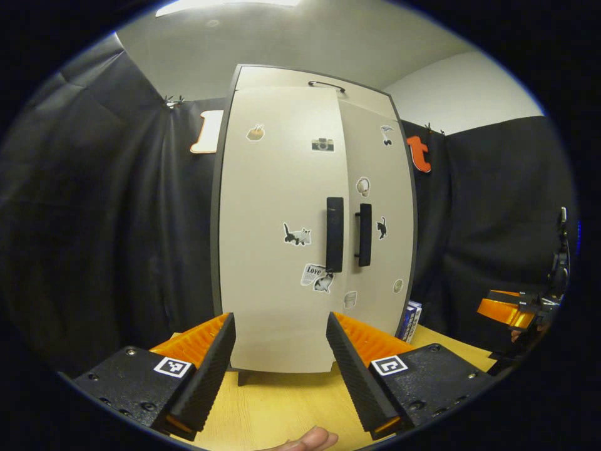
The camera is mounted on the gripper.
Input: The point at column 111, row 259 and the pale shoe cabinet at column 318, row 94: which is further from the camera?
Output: point at column 111, row 259
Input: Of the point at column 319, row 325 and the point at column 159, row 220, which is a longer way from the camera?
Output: point at column 159, row 220
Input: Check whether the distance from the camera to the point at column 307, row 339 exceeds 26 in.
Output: nope
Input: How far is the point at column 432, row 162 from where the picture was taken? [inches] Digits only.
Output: 36.9
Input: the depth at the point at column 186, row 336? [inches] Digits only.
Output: 3.2
